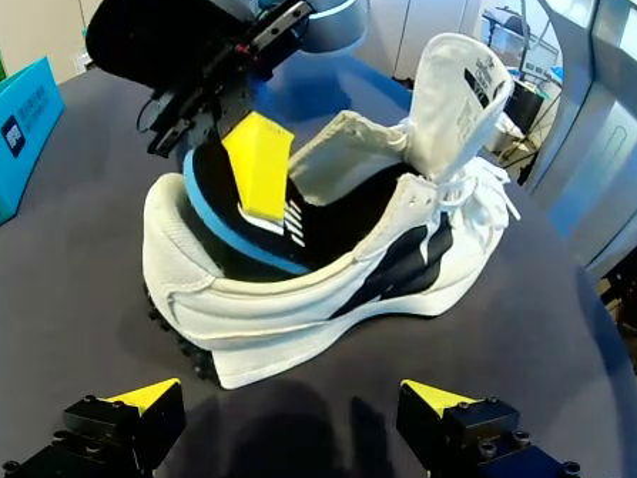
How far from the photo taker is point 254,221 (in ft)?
0.370

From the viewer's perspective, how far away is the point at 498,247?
0.875 ft

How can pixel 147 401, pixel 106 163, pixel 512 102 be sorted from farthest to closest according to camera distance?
pixel 512 102 > pixel 106 163 > pixel 147 401

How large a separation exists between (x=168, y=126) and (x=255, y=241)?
0.122m

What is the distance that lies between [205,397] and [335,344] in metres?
0.092

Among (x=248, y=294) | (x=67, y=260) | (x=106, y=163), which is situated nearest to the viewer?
(x=248, y=294)

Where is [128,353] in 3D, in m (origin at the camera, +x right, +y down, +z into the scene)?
(-0.131, 0.077, 0.168)

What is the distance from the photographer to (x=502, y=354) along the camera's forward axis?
196 millimetres

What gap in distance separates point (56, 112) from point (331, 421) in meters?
0.682

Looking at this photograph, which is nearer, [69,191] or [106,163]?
[69,191]

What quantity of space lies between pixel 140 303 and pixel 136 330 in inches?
0.88

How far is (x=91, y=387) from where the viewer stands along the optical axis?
0.480 feet

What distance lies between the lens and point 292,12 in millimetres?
124

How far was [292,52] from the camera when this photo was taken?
0.150 metres

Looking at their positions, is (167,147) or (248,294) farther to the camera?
(167,147)

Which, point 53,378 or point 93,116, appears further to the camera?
point 93,116

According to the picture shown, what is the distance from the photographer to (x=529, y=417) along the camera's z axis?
6.38 inches

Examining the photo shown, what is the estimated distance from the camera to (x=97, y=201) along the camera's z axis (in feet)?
0.840

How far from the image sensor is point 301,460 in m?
0.142

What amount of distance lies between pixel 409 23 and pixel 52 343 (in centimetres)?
269.1

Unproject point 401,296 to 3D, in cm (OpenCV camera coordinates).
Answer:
(5.5, 3.6, 19.1)

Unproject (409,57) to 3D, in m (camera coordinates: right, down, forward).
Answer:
(0.803, -1.563, 2.169)

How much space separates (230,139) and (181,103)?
75 millimetres
